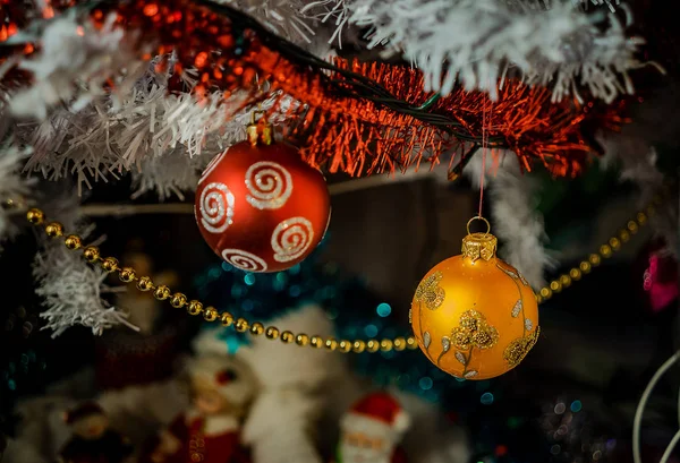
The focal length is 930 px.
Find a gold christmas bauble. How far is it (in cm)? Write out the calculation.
Location: (475, 313)
Opposite edges: (470, 221), (478, 378)
Size in the image = √((478 - 470)² + (378 - 221)²) = 157 px
Actual size ≈ 7.0 cm
Depth = focal length · actual size / size in the image = 930 · 7.0 / 157 = 41.5 cm
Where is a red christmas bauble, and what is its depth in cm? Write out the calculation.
Location: (262, 206)
Opposite edges: (198, 183), (325, 229)
Size in the image = √((325 - 198)² + (229 - 183)²) = 135 px
Actual size ≈ 6.0 cm
Depth = focal length · actual size / size in the image = 930 · 6.0 / 135 = 41.3 cm
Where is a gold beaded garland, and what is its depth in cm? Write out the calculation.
Location: (302, 336)
Opposite edges: (7, 200), (655, 209)
Size in the image = √((655 - 7)² + (209 - 200)²) = 648 px
Actual size ≈ 36.3 cm
Depth = focal length · actual size / size in the image = 930 · 36.3 / 648 = 52.1 cm
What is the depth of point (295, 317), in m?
0.62
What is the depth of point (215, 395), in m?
0.62
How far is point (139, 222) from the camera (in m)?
0.60
